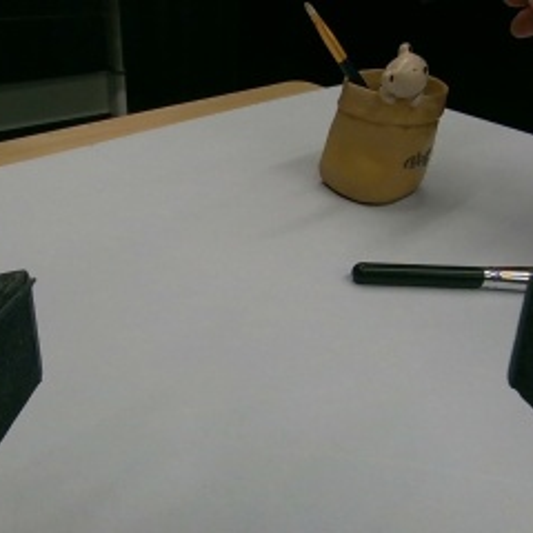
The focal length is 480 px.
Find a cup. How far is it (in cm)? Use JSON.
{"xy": [383, 132], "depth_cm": 32.3}
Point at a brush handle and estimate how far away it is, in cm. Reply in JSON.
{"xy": [445, 276], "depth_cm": 27.4}
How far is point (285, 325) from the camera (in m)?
0.245
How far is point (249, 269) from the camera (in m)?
0.282
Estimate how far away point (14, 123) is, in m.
1.598
